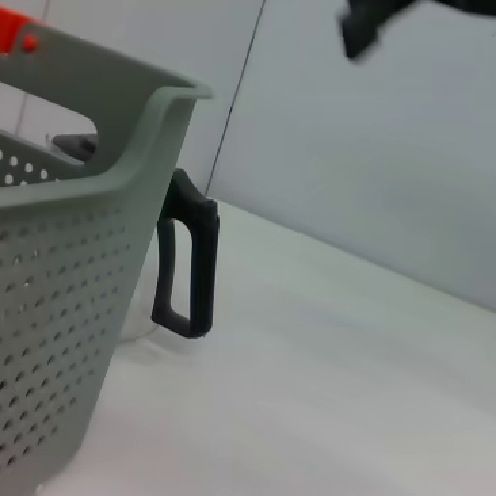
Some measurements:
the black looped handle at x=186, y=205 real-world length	0.099 m
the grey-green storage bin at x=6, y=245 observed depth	0.269 m
